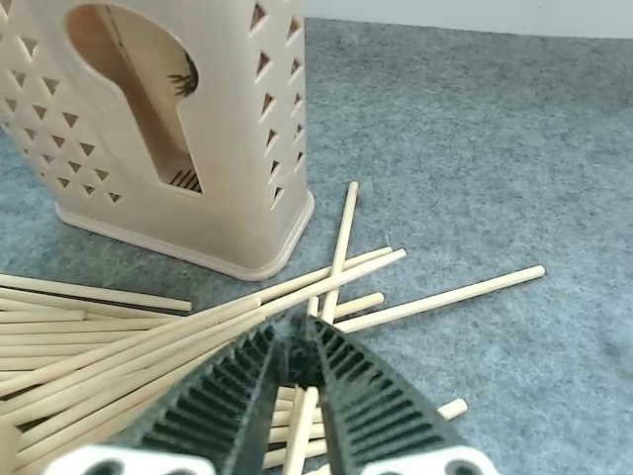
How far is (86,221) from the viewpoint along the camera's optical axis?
0.808 feet

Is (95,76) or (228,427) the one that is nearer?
(228,427)

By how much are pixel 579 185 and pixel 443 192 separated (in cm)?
8.4

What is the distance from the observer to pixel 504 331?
211 millimetres

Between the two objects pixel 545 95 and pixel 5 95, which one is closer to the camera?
pixel 5 95

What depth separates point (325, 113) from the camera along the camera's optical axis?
0.320 meters

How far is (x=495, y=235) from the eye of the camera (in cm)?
24.8

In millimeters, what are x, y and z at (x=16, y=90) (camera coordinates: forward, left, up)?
(180, 126, 60)

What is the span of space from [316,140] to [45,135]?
0.518ft

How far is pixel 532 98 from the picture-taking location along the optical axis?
0.333m

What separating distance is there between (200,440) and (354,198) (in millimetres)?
196

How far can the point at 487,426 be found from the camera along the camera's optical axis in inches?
7.23

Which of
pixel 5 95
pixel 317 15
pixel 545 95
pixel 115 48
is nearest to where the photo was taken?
pixel 115 48

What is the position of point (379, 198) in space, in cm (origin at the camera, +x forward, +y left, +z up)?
(26.6, -3.0, 2.4)

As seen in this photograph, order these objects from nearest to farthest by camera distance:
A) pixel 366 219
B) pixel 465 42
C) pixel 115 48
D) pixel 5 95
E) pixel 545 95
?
pixel 115 48
pixel 5 95
pixel 366 219
pixel 545 95
pixel 465 42

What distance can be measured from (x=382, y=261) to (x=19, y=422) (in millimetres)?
164

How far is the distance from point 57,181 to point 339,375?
0.201 metres

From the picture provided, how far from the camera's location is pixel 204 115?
0.511 feet

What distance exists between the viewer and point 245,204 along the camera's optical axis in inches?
7.51

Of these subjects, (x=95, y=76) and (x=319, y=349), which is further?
(x=95, y=76)

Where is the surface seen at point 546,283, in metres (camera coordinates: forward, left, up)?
(0.228, -0.111, -0.023)

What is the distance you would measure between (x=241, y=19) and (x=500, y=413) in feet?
0.584

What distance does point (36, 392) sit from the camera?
0.177 metres
